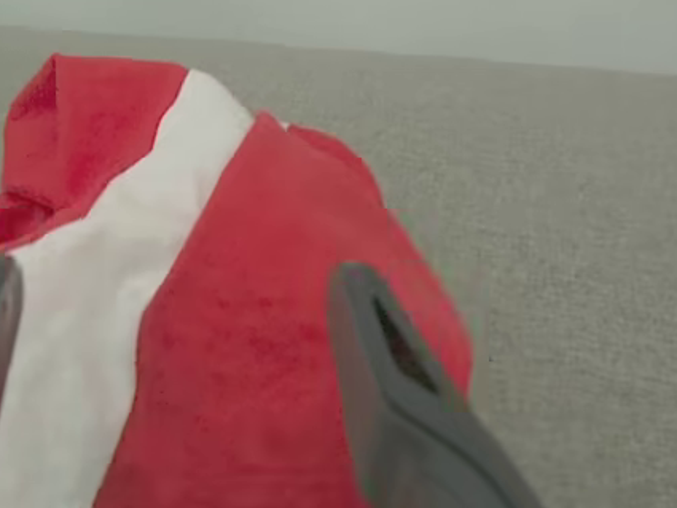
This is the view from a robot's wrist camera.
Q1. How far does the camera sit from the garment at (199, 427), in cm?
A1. Approximately 15.0 cm.

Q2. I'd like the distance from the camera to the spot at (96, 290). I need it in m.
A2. Approximately 0.151 m.

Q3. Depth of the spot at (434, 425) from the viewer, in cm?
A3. Approximately 8.2 cm.

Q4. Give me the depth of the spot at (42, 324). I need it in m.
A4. Approximately 0.147 m.

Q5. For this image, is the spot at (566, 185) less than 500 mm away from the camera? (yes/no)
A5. Yes.

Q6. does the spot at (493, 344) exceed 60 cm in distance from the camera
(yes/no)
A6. No.

